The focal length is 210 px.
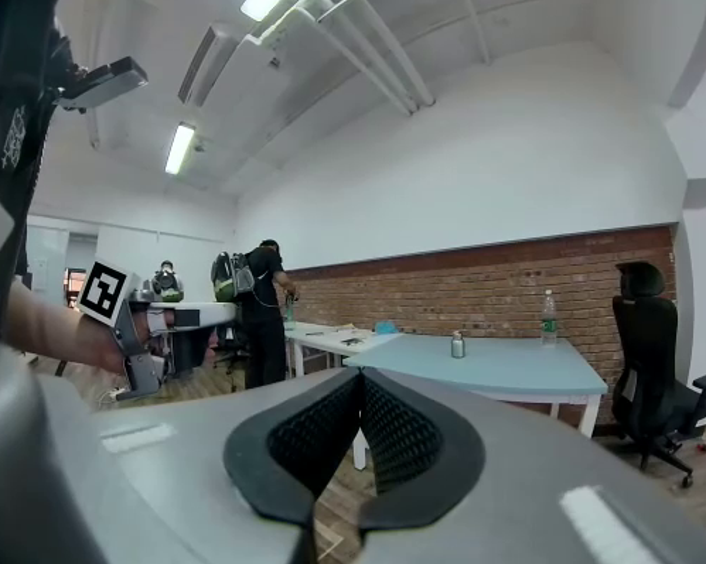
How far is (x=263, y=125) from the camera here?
2143 millimetres

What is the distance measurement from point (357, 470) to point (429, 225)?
5.623 feet

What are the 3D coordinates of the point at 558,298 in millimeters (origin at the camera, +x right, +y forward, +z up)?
(1278, 1004, -122)

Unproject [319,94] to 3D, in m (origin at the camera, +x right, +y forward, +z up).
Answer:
(-0.367, 1.683, 1.862)

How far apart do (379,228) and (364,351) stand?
1.006 metres

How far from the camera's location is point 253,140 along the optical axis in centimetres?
240.1

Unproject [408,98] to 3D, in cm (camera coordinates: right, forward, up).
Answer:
(43.5, 137.7, 151.7)

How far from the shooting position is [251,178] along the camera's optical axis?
3.272m

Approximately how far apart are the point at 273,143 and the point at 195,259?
242.7 centimetres

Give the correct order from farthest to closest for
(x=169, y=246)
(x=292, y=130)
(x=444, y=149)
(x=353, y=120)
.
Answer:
(x=169, y=246)
(x=292, y=130)
(x=353, y=120)
(x=444, y=149)

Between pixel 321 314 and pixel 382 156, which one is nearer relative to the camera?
pixel 382 156

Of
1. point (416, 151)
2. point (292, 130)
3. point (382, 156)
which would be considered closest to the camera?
point (416, 151)

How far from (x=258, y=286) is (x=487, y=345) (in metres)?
1.603

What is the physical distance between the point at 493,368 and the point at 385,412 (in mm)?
1000

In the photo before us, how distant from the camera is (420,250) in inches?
59.17

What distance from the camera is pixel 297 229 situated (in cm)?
249.5

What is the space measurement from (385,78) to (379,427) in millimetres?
1998

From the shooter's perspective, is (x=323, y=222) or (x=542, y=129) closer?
(x=542, y=129)

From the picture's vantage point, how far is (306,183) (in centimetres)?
243.3

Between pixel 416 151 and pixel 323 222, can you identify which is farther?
pixel 323 222

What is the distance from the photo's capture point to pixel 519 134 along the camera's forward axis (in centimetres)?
100.5

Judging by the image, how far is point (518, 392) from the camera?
0.590 meters

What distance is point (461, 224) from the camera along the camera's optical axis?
130.9cm
